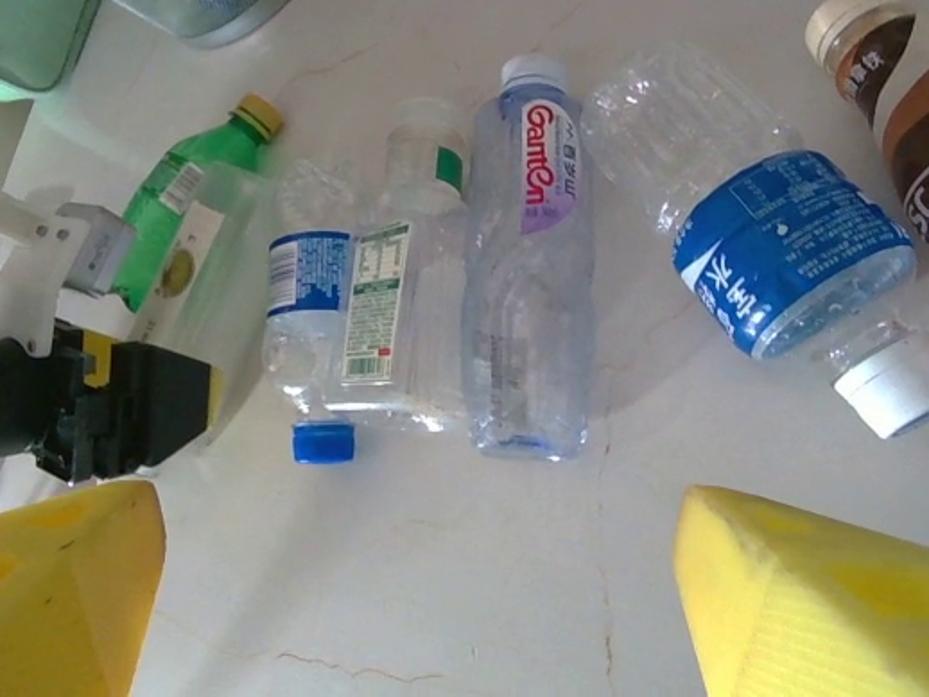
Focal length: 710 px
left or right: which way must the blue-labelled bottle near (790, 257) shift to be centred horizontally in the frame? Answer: left
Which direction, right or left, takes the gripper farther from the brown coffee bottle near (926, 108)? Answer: left
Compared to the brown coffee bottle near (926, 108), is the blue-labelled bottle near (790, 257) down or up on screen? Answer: down
